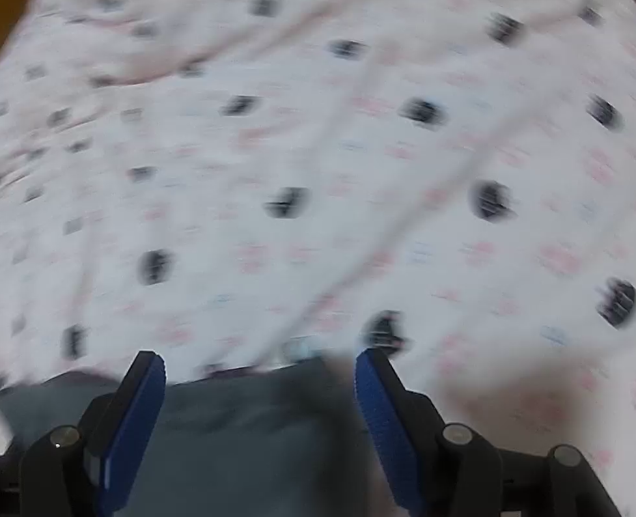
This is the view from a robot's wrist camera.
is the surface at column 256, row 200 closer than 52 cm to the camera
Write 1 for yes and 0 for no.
1

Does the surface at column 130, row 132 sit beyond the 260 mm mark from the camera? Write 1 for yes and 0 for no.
1

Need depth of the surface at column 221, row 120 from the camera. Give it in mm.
Depth: 385 mm.

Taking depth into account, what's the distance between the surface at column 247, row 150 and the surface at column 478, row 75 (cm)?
Best guess: 22.5 cm.

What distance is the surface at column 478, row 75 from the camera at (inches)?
The depth is 12.2 in.

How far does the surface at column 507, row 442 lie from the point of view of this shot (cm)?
I'd say 20.9 cm.

